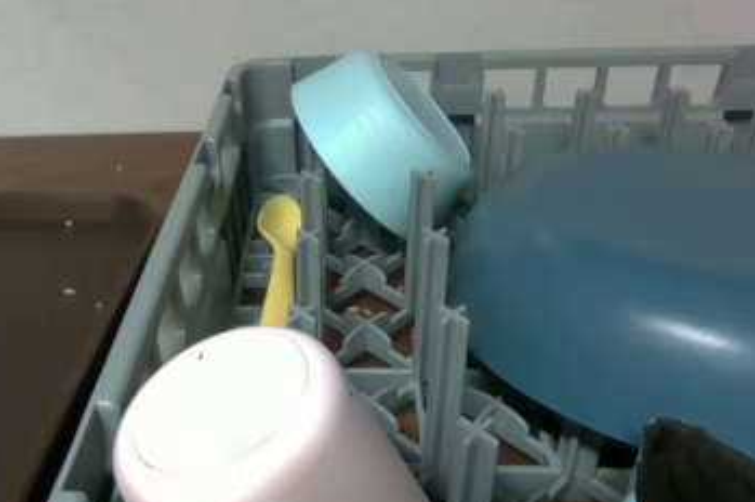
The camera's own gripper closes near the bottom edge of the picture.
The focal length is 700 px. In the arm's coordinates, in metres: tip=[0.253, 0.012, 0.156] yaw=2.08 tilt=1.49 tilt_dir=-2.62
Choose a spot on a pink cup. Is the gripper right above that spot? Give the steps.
Pink cup: at (265, 470)
Going straight down, the gripper lands: below the image
Gap right in the image: about -0.005 m
Gap up in the image: about 0.032 m
Image right, in the arm's axes = (cos(yaw), sin(yaw)) = (cos(2.08), sin(2.08)) = (-0.487, 0.873)
Image up, in the arm's axes = (-sin(yaw), cos(yaw)) = (-0.873, -0.487)
Move = gap right * image right + gap up * image up = -0.005 * (-0.487, 0.873) + 0.032 * (-0.873, -0.487) = (-0.026, -0.020) m
Target = tip + move = (0.253, 0.012) + (-0.026, -0.020) = (0.227, -0.008) m
Distance to move = sqrt((-0.026)^2 + (-0.020)^2) = 0.033 m
Lined up (within 0.02 m)? 0.033 >= 0.02, so no
